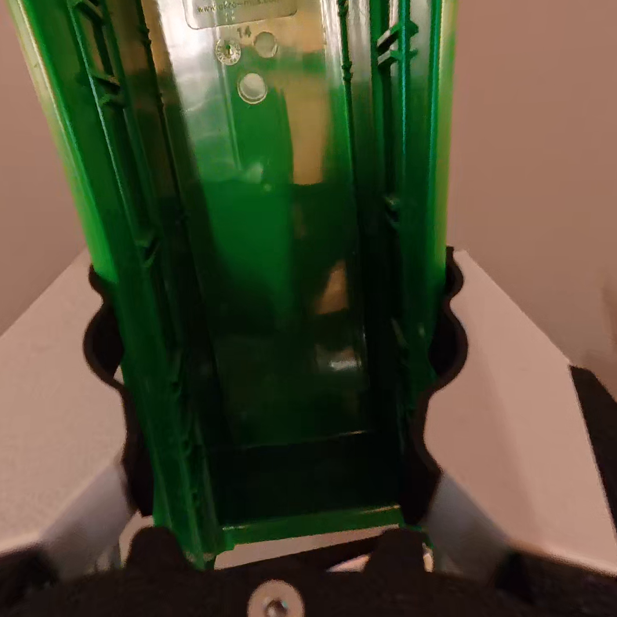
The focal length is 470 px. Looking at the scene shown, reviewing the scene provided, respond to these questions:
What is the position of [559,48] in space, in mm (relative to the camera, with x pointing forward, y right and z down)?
(296, 155, -163)

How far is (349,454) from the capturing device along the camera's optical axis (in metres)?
0.214

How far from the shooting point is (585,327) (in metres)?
0.384

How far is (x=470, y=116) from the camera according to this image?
1.003 ft

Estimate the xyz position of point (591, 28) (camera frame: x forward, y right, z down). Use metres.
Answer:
(0.294, 0.173, -0.174)

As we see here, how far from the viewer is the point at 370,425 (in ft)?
0.724

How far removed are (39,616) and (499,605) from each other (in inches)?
1.95

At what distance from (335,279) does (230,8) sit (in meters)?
0.108

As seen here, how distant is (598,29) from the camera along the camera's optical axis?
29.5 cm

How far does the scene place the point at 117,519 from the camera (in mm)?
70

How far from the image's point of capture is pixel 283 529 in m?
0.199

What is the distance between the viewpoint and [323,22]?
0.163m

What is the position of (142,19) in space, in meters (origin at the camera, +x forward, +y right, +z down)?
(0.157, -0.059, -0.102)

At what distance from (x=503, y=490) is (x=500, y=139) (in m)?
0.298

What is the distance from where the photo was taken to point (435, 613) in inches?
2.06
